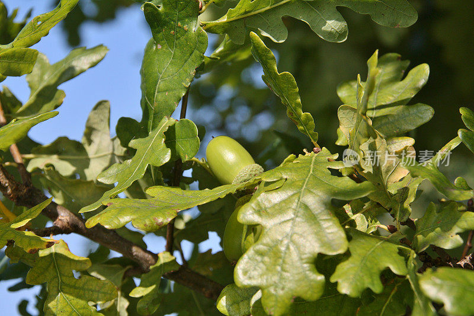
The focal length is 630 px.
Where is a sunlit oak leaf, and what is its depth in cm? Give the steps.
Pixel: (156, 207)
Endpoints: (86, 222), (250, 181)
Span in pixels = √((250 − 86)² + (222 − 181)²) = 169 px
Real span ≈ 6.8 cm
Distance from the camera = focal length × real span ÷ span in pixels = 630 × 6.8 ÷ 169 = 25.3 cm
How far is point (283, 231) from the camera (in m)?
0.23
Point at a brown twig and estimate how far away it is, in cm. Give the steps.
Pixel: (176, 180)
Endpoints: (169, 251), (188, 86)
Span in pixels = √((188 − 169)² + (251 − 86)²) = 166 px
Real span ≈ 8.2 cm
Distance from the camera = focal length × real span ÷ span in pixels = 630 × 8.2 ÷ 166 = 31.1 cm
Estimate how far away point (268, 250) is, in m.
0.23
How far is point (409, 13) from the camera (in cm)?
29.5
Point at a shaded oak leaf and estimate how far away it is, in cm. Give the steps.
Pixel: (135, 164)
Endpoints: (79, 211), (174, 123)
Span in pixels = √((174 − 79)² + (211 − 123)²) = 129 px
Real span ≈ 5.7 cm
Distance from the camera = focal length × real span ÷ span in pixels = 630 × 5.7 ÷ 129 = 27.8 cm
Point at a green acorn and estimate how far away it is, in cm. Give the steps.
Pixel: (239, 233)
Endpoints: (233, 261), (247, 194)
Span in pixels = √((247 − 233)² + (261 − 194)²) = 68 px
Real span ≈ 2.9 cm
Distance from the camera = focal length × real span ÷ span in pixels = 630 × 2.9 ÷ 68 = 26.9 cm
